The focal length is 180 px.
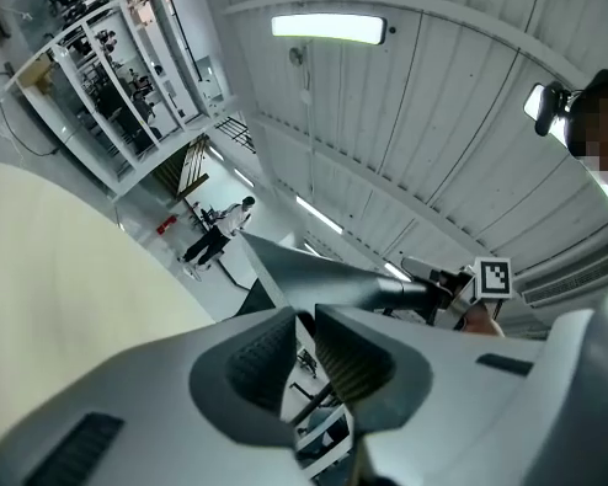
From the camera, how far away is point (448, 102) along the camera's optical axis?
1.057 metres

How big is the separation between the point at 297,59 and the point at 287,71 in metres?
0.858

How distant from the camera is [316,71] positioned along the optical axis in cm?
166.8

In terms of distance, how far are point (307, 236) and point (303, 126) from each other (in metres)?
3.599

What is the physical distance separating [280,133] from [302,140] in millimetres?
520

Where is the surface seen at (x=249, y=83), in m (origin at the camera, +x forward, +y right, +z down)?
(2.536, -1.003, -2.823)

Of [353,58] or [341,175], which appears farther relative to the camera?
[341,175]

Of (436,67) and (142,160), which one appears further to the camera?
(142,160)

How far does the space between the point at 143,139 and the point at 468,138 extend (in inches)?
170.98

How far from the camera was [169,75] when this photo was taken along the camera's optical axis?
4193 millimetres

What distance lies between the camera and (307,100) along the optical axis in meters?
1.780

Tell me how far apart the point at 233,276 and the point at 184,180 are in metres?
3.489

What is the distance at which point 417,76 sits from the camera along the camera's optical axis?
1.058m

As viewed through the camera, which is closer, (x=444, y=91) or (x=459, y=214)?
(x=444, y=91)

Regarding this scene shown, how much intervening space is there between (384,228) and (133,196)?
457.6cm

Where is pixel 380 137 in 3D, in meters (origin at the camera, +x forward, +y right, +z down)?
(1.867, 0.909, -1.215)

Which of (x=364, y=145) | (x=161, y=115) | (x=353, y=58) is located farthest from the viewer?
(x=161, y=115)

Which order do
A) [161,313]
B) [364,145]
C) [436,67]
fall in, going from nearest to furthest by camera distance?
1. [161,313]
2. [436,67]
3. [364,145]

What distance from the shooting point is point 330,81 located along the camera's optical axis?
5.514ft

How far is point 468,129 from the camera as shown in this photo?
3.638ft

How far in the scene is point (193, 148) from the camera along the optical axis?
5.454 meters

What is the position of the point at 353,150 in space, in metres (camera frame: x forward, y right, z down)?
(2.345, 0.701, -1.272)

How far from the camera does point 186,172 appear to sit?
5310 mm
